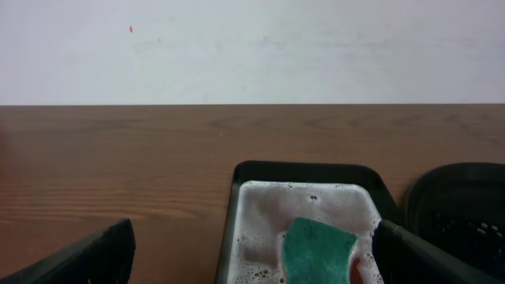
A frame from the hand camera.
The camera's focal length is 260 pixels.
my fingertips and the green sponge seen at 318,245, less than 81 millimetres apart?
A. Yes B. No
B
